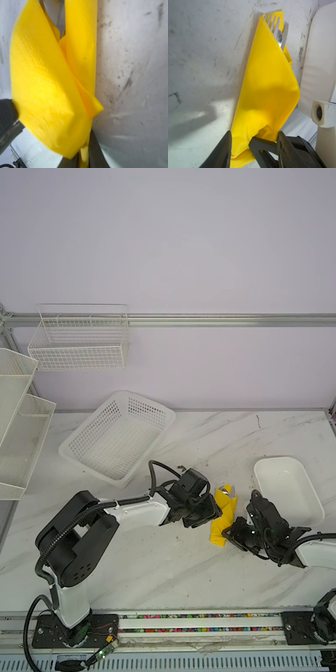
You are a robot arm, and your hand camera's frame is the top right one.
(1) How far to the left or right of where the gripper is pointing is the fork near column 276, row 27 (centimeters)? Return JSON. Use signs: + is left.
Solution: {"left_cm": -2.8}
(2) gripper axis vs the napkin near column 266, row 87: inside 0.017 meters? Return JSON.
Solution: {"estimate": false}
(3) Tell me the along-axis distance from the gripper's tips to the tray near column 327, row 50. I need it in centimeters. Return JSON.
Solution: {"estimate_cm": 10.5}
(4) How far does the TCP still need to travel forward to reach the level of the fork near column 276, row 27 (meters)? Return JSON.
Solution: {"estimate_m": 0.071}
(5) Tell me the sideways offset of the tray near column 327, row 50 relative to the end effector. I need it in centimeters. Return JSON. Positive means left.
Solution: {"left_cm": -12.5}
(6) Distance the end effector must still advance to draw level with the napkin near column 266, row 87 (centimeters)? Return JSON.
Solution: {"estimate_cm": 3.8}
